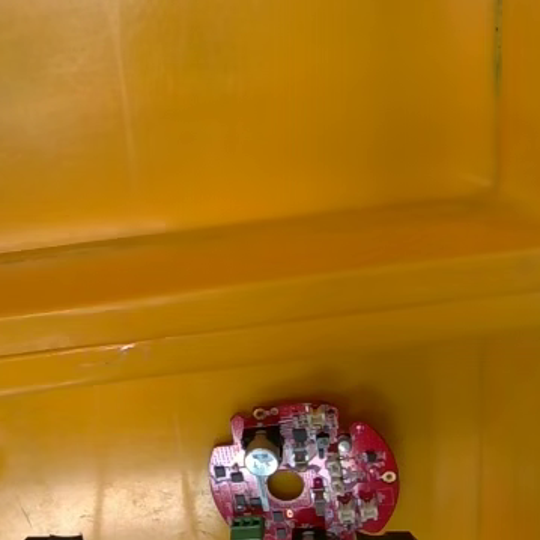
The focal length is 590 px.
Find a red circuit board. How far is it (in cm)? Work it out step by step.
Pixel: (343, 480)
Edges: (211, 488), (396, 465)
Apparent size = √((396 − 211)² + (488 − 465)²) = 186 px
True size ≈ 9.0 cm
Distance from the camera = focal length × true size ÷ apparent size = 590 × 9.0 ÷ 186 = 28.5 cm
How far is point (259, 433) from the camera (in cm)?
27.6
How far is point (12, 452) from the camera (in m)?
0.286
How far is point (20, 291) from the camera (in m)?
0.218
